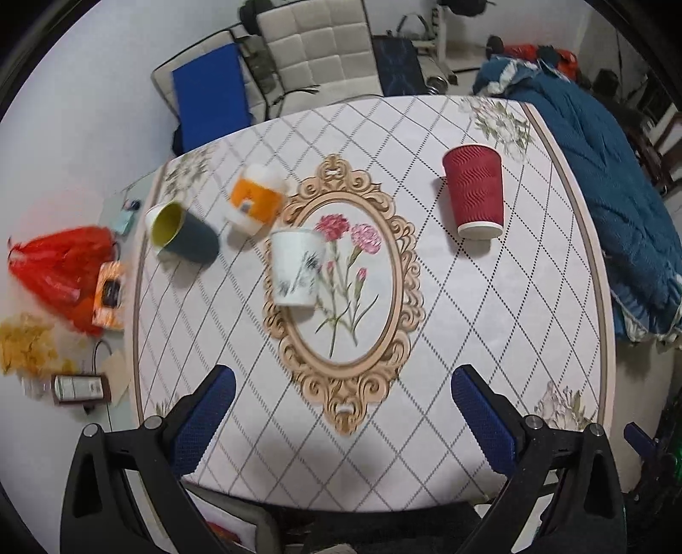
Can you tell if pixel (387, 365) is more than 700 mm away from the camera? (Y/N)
N
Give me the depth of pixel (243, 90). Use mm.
713
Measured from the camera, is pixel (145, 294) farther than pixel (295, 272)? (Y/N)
Y
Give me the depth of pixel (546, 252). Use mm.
312
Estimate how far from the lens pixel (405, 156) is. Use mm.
383
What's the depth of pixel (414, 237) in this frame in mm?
350
